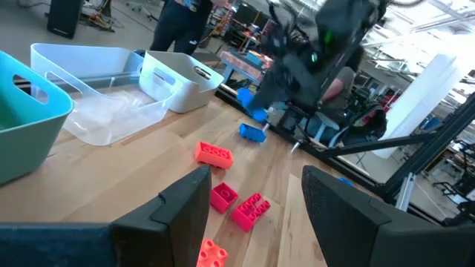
[request] Let me know the depth of the orange block at pixel x=213, y=255.
[reply] It's roughly 245 millimetres from the lens.
[request] How long is the red block at pixel x=211, y=155, as best you can tell?
[reply] It's 67 millimetres long.
[request] Which is nearer to us in this shot, the blue block at pixel x=253, y=133 or the red block at pixel x=211, y=155?
[reply] It's the red block.
